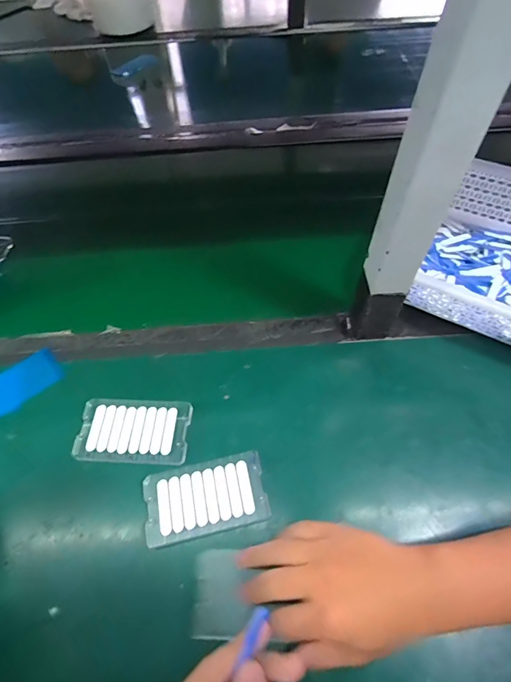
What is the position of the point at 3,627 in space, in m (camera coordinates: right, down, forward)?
(-0.234, 0.266, 0.352)

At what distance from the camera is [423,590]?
284 millimetres

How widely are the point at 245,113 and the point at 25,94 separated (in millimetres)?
943

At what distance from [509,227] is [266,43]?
0.946 metres

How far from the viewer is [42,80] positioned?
1595mm

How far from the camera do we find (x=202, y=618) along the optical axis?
13.21 inches

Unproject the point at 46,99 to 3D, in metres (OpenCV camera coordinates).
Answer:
(-0.918, -1.058, 1.637)

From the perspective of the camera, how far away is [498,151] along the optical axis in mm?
1206

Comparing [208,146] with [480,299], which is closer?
[480,299]

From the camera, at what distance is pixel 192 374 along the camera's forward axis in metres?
0.463

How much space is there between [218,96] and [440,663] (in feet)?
6.528

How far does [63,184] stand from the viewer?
892 millimetres

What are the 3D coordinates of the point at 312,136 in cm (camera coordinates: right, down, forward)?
(11.0, -39.3, 71.5)

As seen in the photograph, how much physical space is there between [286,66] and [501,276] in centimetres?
96.4

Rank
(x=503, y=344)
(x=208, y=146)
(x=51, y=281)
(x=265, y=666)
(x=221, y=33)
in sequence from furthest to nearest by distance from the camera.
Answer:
(x=221, y=33), (x=208, y=146), (x=51, y=281), (x=503, y=344), (x=265, y=666)

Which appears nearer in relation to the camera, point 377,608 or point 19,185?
point 377,608

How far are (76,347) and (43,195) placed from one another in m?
0.598

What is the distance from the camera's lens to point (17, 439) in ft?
1.410

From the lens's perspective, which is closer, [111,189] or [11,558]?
[11,558]

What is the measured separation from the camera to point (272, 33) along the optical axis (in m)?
1.006

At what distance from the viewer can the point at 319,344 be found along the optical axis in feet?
1.577

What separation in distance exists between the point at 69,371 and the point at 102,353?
1.72 inches

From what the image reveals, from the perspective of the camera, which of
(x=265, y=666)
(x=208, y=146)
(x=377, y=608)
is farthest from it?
(x=208, y=146)
